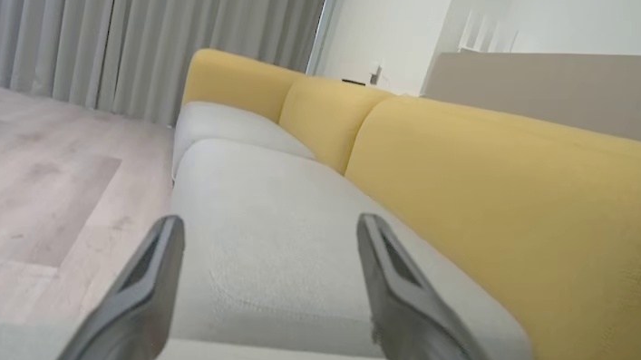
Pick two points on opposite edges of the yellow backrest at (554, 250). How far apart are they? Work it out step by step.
True size ≈ 41.7 cm
Endpoints: (534, 347), (580, 129)
Size in pixels = √((580 − 534)² + (347 − 129)²) = 223 px
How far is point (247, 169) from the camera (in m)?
1.165
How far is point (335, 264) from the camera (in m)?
0.700
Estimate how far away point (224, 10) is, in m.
3.390
